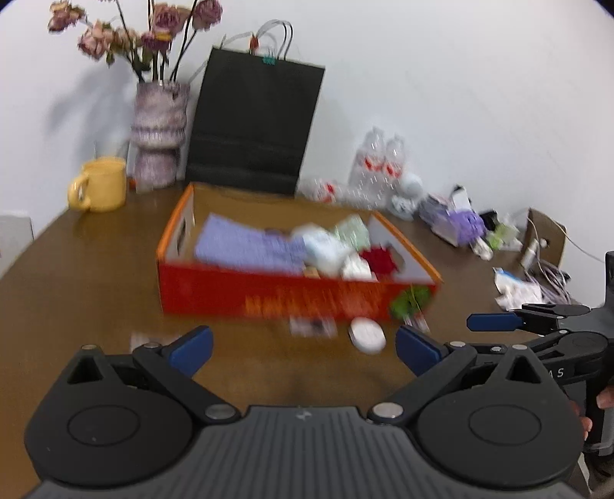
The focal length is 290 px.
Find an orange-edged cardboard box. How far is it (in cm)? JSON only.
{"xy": [192, 286], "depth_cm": 26.0}
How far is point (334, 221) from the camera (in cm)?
51.3
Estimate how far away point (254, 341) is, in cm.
28.0
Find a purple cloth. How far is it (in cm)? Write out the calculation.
Pixel: (226, 243)
Edge pixels: (199, 235), (302, 263)
Size in the image = √((302 − 199)² + (263 − 235)²) = 107 px
Physical size ≈ 13.6 cm
Distance = focal length × physical size / size in the image = 290 × 13.6 / 107 = 36.9 cm
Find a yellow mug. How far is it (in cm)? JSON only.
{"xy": [99, 189], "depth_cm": 41.1}
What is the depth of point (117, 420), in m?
0.047
